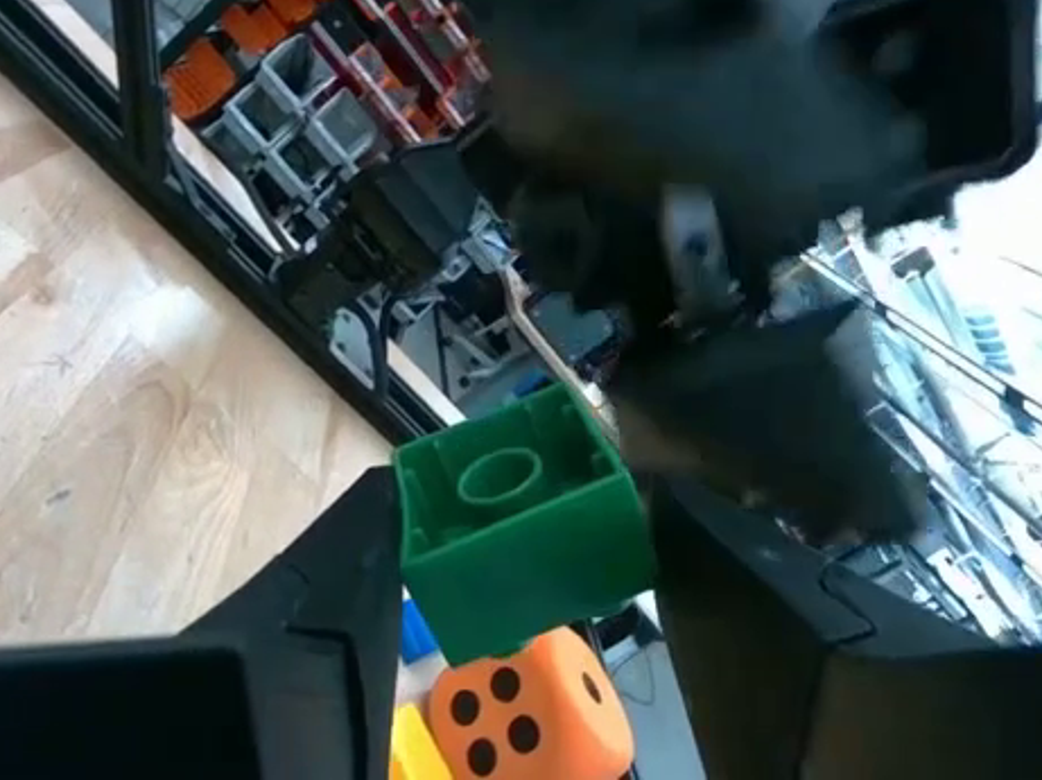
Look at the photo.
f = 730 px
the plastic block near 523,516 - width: 1.3 in
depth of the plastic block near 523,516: 3.7 in
